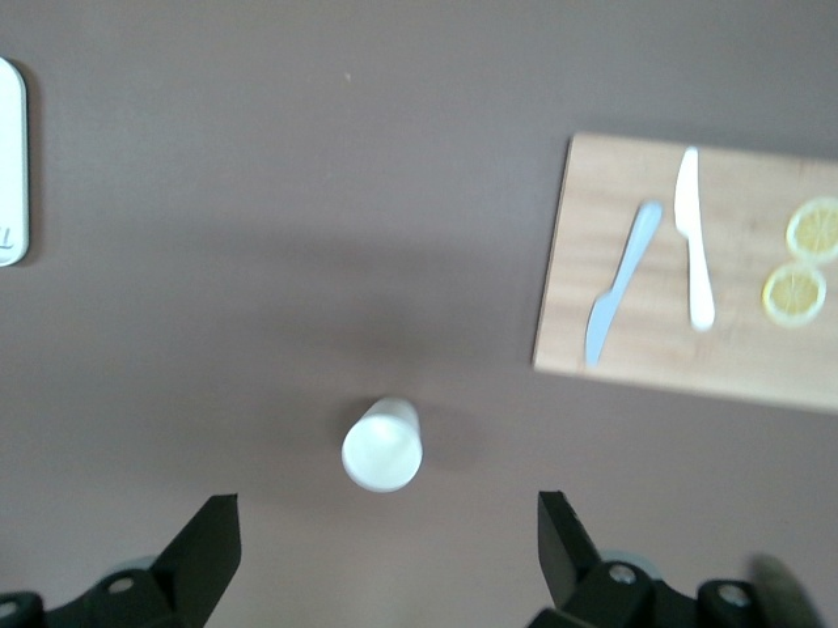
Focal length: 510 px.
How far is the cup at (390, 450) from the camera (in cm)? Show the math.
Real size ~ 7.5 cm
Edge pixels: (360, 420), (414, 474)
Size in pixels = sqrt((414 - 360)**2 + (474 - 420)**2) = 76 px
Depth = focal length * real size / size in pixels = 510 * 7.5 / 76 = 50.3 cm
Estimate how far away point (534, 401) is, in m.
0.55
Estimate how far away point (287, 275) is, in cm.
54.7
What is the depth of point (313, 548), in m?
0.61
